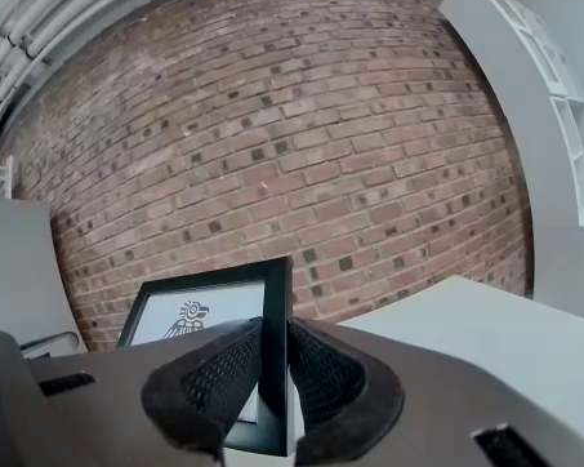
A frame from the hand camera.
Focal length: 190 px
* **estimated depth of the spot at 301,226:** 23.3 inches
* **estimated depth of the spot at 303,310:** 23.8 inches
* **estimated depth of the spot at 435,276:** 24.2 inches
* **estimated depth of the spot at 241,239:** 23.2 inches
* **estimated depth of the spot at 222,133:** 22.2 inches
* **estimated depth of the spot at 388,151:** 23.0 inches
